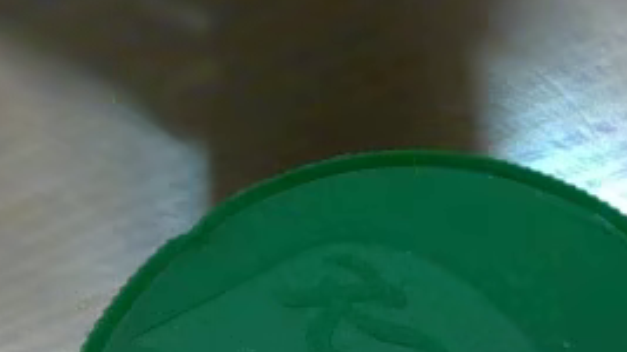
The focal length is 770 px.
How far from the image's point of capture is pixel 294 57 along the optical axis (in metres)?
0.13

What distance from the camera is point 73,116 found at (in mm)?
133

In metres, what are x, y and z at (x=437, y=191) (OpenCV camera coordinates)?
(0.012, 0.001, 0.072)

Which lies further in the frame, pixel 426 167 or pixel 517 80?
pixel 517 80

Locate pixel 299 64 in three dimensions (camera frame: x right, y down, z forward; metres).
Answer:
(-0.002, -0.018, 0.127)

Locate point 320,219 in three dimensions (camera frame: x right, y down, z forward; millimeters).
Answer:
(1, 4, 72)

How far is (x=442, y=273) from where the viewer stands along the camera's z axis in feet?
0.23

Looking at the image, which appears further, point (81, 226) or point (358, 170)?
point (81, 226)

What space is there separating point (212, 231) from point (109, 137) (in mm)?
67

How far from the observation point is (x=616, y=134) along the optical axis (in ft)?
0.42

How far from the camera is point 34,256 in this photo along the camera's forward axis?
14.5 cm

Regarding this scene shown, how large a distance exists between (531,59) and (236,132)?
0.168ft

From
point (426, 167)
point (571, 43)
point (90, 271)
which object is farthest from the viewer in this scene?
point (90, 271)

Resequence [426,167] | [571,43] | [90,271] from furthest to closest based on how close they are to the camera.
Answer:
[90,271] > [571,43] > [426,167]

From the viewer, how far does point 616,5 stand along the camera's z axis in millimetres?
120

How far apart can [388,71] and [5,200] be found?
70 mm

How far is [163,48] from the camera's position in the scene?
0.418 feet

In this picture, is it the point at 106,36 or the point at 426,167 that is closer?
the point at 426,167

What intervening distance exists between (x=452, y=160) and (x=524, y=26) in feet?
0.19

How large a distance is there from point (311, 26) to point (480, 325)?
0.231 feet

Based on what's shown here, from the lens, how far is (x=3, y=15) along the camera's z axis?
12.6 cm

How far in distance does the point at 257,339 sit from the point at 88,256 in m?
0.08

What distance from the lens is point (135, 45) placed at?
0.13m
